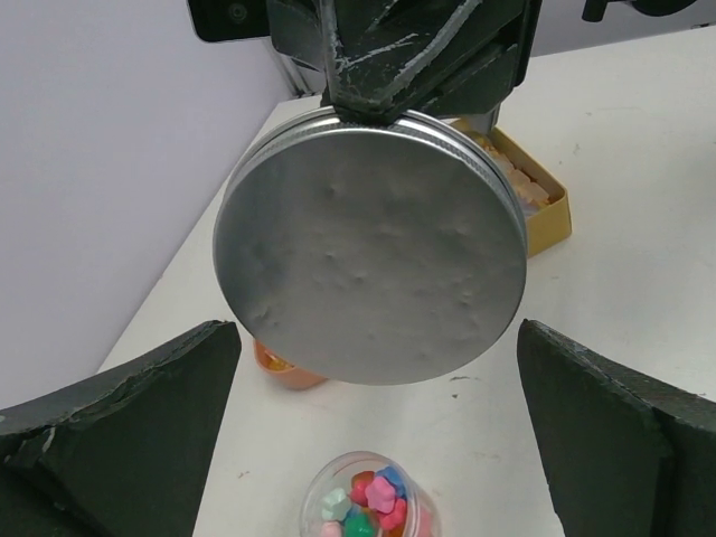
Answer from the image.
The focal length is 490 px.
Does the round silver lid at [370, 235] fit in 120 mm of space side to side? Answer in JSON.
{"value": true}
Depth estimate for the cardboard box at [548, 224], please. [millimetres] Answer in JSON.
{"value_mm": 445}
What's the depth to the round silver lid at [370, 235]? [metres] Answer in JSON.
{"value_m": 0.121}
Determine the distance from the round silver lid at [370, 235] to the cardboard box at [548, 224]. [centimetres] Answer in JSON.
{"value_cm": 36.2}
